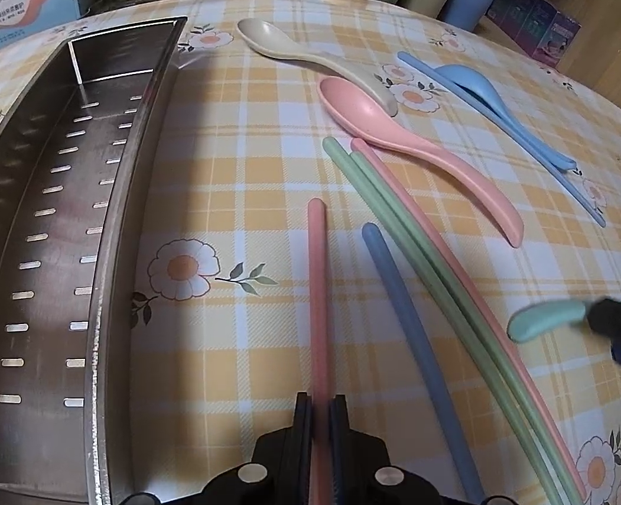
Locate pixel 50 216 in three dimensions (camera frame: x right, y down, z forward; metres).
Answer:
(-0.134, -0.025, 0.153)

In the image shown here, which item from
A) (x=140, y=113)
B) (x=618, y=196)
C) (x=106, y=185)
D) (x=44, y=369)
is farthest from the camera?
(x=618, y=196)

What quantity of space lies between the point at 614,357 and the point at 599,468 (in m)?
0.071

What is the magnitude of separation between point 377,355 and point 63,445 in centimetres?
13.1

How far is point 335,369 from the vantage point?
13.3 cm

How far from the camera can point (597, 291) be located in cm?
18.1

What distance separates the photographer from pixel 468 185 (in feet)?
0.608

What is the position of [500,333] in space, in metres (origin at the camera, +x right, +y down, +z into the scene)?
(0.090, 0.035, 0.151)

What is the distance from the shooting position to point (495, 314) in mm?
158

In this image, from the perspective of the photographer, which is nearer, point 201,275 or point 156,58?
point 201,275

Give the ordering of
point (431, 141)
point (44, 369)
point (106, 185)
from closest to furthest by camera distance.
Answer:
point (44, 369)
point (106, 185)
point (431, 141)

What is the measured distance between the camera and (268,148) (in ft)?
0.638

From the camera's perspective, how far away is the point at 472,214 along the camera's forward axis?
0.192m

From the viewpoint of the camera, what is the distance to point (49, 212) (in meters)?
0.155

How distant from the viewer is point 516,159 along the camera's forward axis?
0.774 ft

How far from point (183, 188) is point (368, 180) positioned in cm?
9.4

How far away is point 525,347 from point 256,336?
5.02 inches

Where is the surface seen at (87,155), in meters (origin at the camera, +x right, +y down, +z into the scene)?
(-0.128, -0.061, 0.178)

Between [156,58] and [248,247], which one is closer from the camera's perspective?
[248,247]

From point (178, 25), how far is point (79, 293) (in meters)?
0.183

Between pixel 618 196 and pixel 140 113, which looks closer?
pixel 140 113

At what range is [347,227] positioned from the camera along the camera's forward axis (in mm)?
171

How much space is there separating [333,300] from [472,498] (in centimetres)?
10.1
